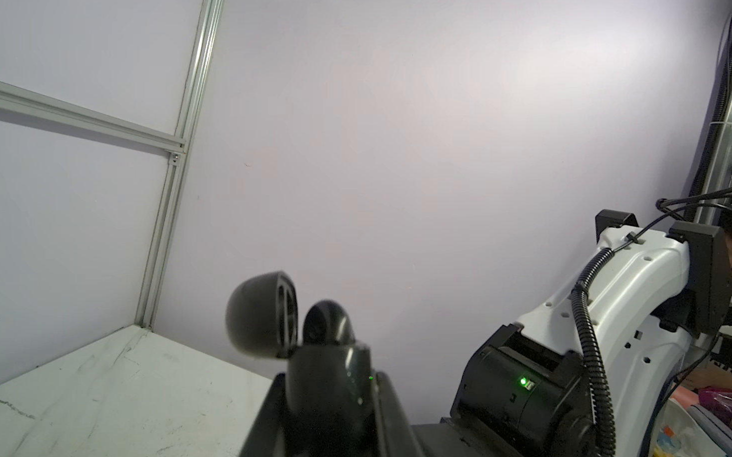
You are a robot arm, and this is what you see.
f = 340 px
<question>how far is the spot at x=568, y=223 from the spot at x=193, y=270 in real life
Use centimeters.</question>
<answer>79.4</answer>
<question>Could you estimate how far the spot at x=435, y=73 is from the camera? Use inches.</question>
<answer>26.9</answer>
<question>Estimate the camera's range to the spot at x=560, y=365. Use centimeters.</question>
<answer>27.5</answer>
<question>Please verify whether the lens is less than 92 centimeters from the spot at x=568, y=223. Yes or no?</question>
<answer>yes</answer>
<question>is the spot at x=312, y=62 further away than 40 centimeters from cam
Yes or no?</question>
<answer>yes</answer>
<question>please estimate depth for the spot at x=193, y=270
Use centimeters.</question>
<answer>75.7</answer>
